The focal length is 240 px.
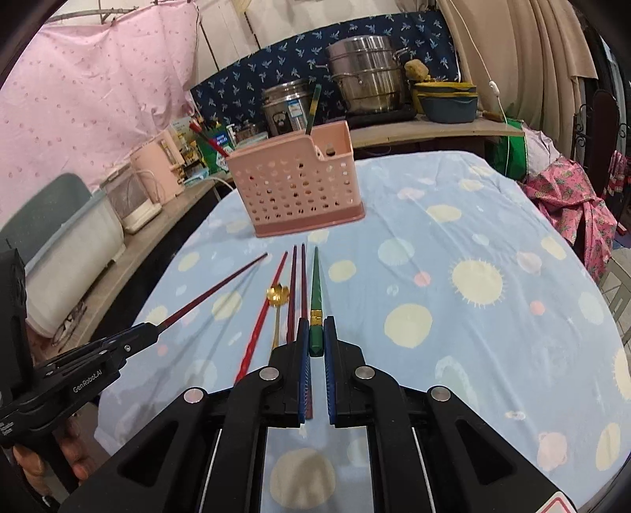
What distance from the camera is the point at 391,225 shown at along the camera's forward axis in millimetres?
332

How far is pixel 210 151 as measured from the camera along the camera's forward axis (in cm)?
76.5

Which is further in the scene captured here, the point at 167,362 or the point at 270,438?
the point at 167,362

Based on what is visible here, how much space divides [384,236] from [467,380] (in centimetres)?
21.2

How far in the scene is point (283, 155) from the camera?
30.8cm

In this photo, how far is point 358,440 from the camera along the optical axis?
0.488ft

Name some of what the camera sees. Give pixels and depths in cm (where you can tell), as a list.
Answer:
- green chopstick [316, 292]
- pink holder [298, 189]: 34.2 cm
- red chopstick [262, 311]: 27.6 cm
- table [493, 221]: 27.9 cm

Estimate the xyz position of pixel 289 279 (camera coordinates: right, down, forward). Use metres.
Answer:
(-0.035, 0.017, 0.309)

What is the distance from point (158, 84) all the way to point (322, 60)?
0.845m

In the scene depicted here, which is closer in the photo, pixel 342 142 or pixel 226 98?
pixel 342 142

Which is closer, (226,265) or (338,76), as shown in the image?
(226,265)

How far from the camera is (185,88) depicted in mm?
970

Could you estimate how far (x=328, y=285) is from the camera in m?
0.282

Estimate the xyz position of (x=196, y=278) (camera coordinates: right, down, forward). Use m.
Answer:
(-0.200, 0.021, 0.373)

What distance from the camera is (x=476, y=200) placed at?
32.7cm

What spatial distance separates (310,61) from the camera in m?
0.898

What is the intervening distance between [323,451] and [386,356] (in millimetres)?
98

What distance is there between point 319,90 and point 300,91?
79.4cm
